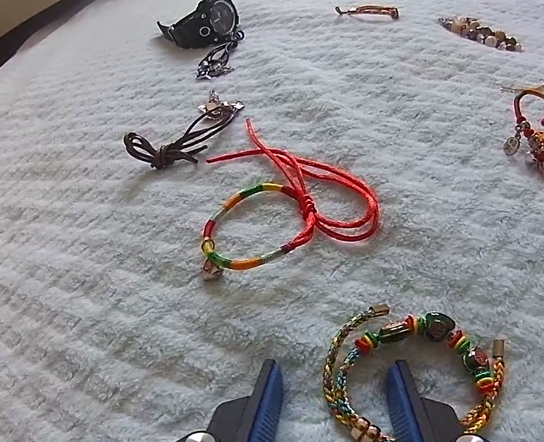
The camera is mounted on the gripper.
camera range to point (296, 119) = 214 mm
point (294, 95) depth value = 233 mm
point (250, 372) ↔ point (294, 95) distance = 173 mm
